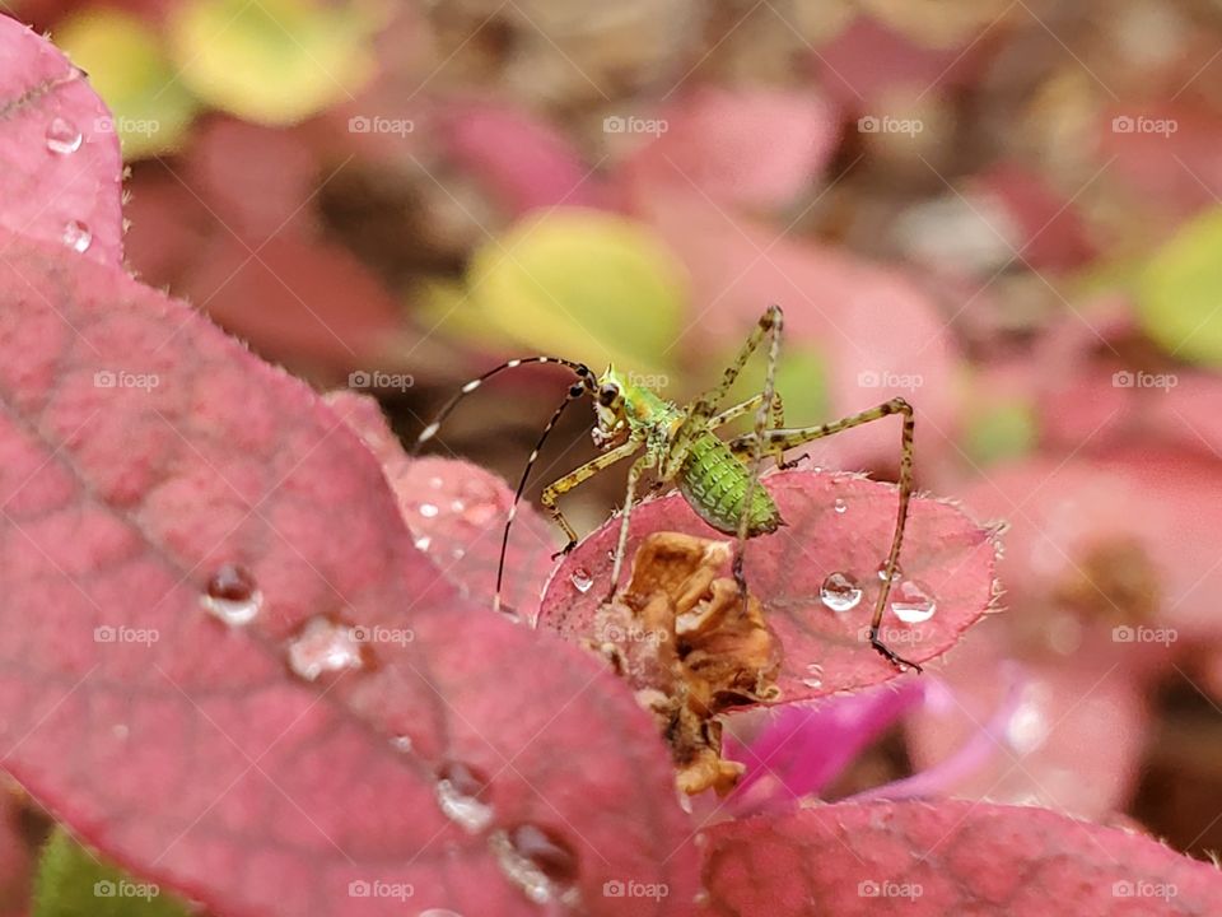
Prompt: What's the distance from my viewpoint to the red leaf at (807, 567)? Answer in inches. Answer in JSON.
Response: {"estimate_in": 1.7}

